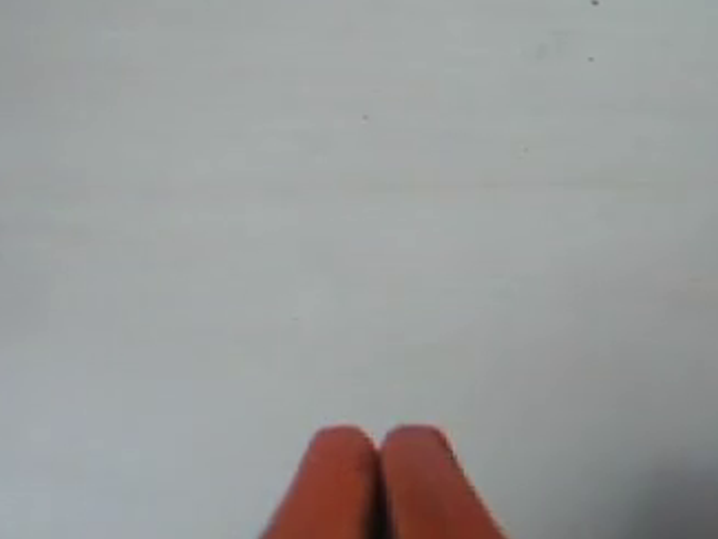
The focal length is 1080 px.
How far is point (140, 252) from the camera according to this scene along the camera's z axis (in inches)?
8.20

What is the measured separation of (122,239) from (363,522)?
126 millimetres

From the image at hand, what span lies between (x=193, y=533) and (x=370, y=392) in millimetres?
39

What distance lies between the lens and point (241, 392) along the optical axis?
0.655 ft

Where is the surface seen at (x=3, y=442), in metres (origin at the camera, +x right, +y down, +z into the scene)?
(-0.063, 0.031, 0.196)

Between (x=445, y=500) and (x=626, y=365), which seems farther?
(x=626, y=365)

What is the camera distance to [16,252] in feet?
0.683

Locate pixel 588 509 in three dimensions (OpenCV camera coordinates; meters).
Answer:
(0.040, 0.042, 0.193)

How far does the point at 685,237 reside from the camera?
0.688 feet

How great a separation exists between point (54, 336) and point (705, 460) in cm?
12.0

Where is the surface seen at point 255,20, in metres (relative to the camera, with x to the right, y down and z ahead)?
(-0.022, -0.052, 0.225)

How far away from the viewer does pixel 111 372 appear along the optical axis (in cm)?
20.1

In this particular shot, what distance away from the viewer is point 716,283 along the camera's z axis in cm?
20.7

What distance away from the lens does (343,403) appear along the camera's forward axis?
0.652ft

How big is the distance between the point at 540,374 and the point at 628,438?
0.019 metres

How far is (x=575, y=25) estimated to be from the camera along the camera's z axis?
22.5 cm

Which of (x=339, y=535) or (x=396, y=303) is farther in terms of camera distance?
(x=396, y=303)

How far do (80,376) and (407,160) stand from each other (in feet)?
0.245

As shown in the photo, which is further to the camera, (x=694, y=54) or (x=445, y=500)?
(x=694, y=54)

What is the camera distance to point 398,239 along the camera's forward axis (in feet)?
0.687

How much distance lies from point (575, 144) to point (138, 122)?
0.088m
